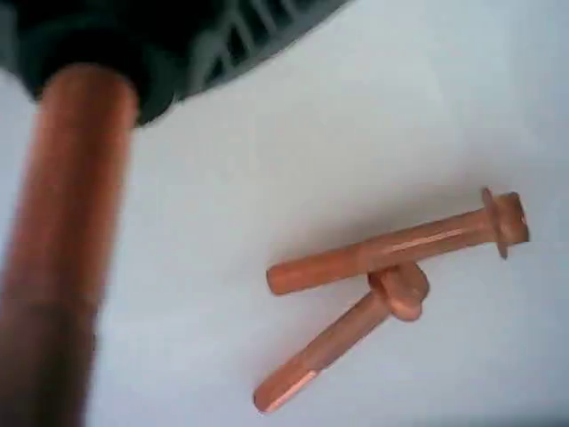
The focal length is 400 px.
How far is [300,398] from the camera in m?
0.179

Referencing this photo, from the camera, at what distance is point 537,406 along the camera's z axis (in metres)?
0.173

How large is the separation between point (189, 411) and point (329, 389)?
63 mm

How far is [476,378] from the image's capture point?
18.1cm

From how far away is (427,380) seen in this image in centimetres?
18.2

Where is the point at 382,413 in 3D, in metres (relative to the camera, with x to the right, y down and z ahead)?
(0.038, 0.086, 0.174)

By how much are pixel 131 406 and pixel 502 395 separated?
0.540 ft

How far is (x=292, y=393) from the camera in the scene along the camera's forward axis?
0.179 m

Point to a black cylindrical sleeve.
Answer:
(81, 45)

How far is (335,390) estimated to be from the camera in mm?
180

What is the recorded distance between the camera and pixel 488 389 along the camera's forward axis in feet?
0.585

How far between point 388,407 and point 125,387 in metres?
0.119

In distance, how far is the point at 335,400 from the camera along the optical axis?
0.178 metres

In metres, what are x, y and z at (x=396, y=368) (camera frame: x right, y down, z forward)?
(0.047, 0.071, 0.185)
